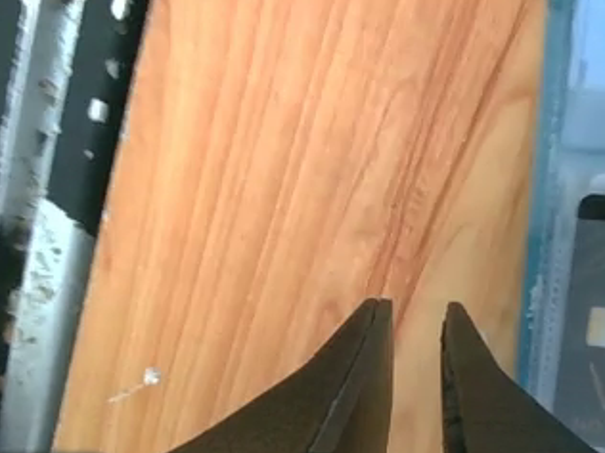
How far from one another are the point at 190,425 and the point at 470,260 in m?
0.078

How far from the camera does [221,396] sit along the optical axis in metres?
0.193

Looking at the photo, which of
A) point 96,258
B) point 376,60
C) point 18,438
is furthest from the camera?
point 18,438

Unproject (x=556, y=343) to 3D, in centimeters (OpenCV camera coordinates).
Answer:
(5.0, 2.3, 15.5)

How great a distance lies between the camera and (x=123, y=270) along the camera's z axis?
0.190 metres

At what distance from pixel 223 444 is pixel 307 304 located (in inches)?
3.70

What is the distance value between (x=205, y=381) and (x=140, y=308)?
0.022 m

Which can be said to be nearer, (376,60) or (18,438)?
(376,60)

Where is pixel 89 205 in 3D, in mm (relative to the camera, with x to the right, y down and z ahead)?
(-45, -5, 188)

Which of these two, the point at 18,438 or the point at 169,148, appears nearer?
the point at 169,148

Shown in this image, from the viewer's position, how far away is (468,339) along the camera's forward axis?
0.395 ft

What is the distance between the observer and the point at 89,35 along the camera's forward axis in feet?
0.573

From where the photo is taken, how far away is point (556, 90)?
0.146 m

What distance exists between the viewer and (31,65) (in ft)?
0.591

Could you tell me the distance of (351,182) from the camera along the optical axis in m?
0.168

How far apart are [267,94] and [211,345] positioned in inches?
2.30

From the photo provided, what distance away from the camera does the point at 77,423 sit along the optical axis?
0.207m

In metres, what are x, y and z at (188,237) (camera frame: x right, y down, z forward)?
(-0.023, 0.002, 0.182)

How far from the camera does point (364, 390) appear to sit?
0.104m

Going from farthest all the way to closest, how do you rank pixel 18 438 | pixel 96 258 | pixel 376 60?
pixel 18 438 > pixel 96 258 > pixel 376 60

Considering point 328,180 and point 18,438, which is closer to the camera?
point 328,180

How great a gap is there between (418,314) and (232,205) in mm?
45

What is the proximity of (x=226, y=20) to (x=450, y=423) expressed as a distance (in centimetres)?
10.0
